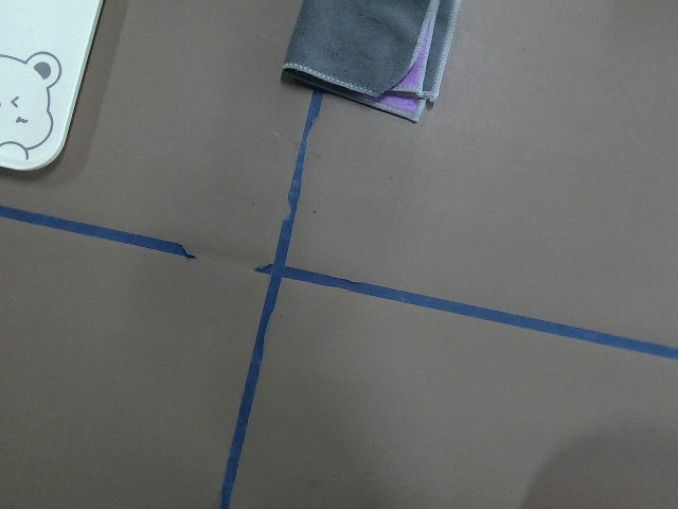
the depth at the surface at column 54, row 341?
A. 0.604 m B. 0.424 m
B.
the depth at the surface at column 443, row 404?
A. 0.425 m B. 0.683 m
A.
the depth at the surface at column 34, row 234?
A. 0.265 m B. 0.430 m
B.
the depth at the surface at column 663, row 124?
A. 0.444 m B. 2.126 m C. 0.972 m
A.
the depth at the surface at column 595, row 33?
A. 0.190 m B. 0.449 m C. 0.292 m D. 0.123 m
B.
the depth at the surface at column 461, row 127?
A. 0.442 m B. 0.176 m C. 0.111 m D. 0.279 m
A.
